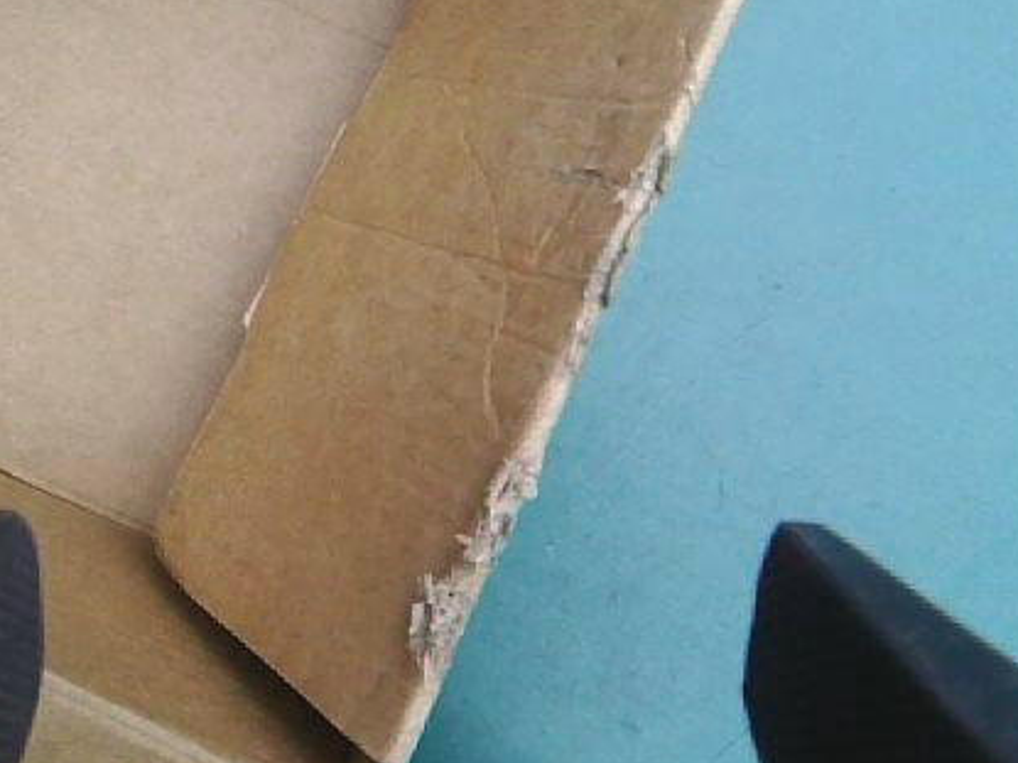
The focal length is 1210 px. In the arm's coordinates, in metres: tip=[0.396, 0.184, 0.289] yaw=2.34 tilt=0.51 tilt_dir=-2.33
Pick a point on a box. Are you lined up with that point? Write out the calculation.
Box: pixel (170, 182)
Going straight down, the gripper lands at: (397, 519)
Error right in the image ≈ -0.061 m
Error up in the image ≈ 0.085 m
Image right, in the arm's axes = (cos(yaw), sin(yaw)) = (cos(2.34), sin(2.34)) = (-0.696, 0.718)
Image up, in the arm's axes = (-sin(yaw), cos(yaw)) = (-0.718, -0.696)
Move = error right * image right + error up * image up = -0.061 * (-0.696, 0.718) + 0.085 * (-0.718, -0.696) = (-0.019, -0.103) m
Target = tip + move = (0.396, 0.184) + (-0.019, -0.103) = (0.377, 0.081) m
Distance to move = sqrt((-0.019)^2 + (-0.103)^2) = 0.105 m
Lined up (within 0.02 m)? 0.105 >= 0.02, so no
